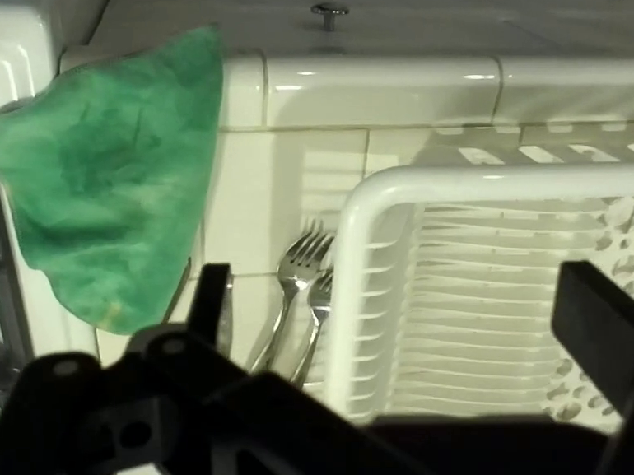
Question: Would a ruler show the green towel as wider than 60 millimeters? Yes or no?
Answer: yes

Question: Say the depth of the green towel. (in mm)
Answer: 371 millimeters

